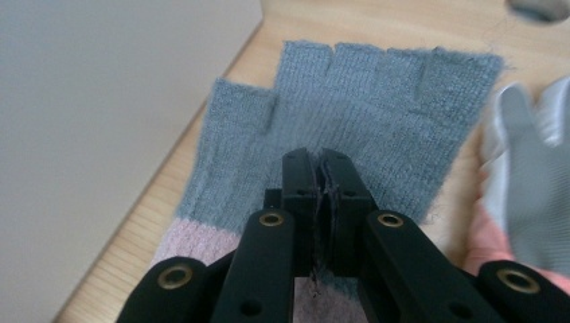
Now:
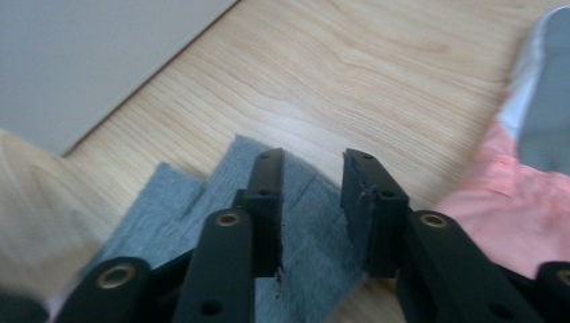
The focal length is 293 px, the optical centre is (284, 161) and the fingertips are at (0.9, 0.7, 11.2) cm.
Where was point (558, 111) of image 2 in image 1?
[533, 195]
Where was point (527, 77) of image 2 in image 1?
[500, 159]
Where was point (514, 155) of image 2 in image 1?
[508, 251]
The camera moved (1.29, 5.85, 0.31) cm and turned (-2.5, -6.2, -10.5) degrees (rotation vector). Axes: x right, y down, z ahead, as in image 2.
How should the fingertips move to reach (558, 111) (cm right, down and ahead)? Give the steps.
Match in image 1: (533, 195)
Lens distortion: small
Corrected for the turn = (533, 195) rotated by (2.5, 6.2, 10.5) degrees = (580, 237)
Parallax in y = 237 - 111 = 126 px
Pixels from centre = 237 - 161 = 76 px
Depth = (focal length · move down - pixels from centre · move ahead) / parallax = (293 · 5.85 - 76 · 0.31) / 126 = (1714.05 - 23.56) / 126 = 1690.49 / 126 = 13.4 cm
Right of the camera = (x - centre x) · depth / focal length = (558 - 284) · 13.4 / 293 = 12.5 cm
Down from the camera = (y - centre y) · depth / focal length = (111 - 161) · 13.4 / 293 = -2.3 cm
Offset = (right, down, depth) - fingertips = (12.5, -2.3, 13.4) - (0.9, 0.7, 11.2) = (11.6, -3.0, 2.2) cm
Is that point where the fingertips would close? no
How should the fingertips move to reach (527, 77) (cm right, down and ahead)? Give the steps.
Match in image 1: (500, 159)
Lens distortion: small
Corrected for the turn = (500, 159) rotated by (2.5, 6.2, 10.5) degrees = (550, 192)
Parallax in y = 192 - 77 = 115 px
Pixels from centre = 192 - 161 = 31 px
Depth = (focal length · move down - pixels from centre · move ahead) / parallax = (293 · 5.85 - 31 · 0.31) / 115 = (1714.05 - 9.61) / 115 = 1704.44 / 115 = 14.8 cm
Right of the camera = (x - centre x) · depth / focal length = (527 - 284) · 14.8 / 293 = 12.3 cm
Down from the camera = (y - centre y) · depth / focal length = (77 - 161) · 14.8 / 293 = -4.2 cm
Offset = (right, down, depth) - fingertips = (12.3, -4.2, 14.8) - (0.9, 0.7, 11.2) = (11.4, -4.9, 3.6) cm
Is that point where the fingertips would close? no
